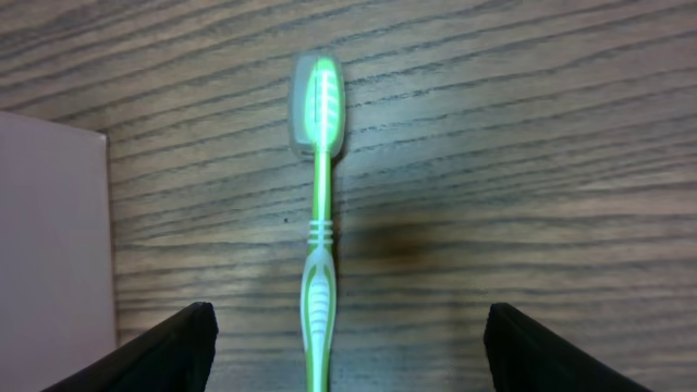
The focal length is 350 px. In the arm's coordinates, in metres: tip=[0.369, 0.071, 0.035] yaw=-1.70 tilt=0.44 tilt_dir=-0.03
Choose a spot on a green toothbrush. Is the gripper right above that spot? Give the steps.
Green toothbrush: at (316, 102)
Spot straight below the gripper: (350, 284)
Gap right in the picture: about -0.011 m
Gap up in the picture: about 0.066 m
Picture right, in the arm's axes = (cos(yaw), sin(yaw)) = (cos(-1.70), sin(-1.70)) = (-0.129, -0.992)
Picture up, in the arm's axes = (-sin(yaw), cos(yaw)) = (0.992, -0.129)
Move = gap right * picture right + gap up * picture up = -0.011 * (-0.129, -0.992) + 0.066 * (0.992, -0.129) = (0.067, 0.002) m
New position = tip + move = (0.369, 0.071) + (0.067, 0.002) = (0.436, 0.073) m
Length of the move = sqrt(0.067^2 + 0.002^2) = 0.067 m
Lined up (within 0.02 m)? 0.067 >= 0.02, so no
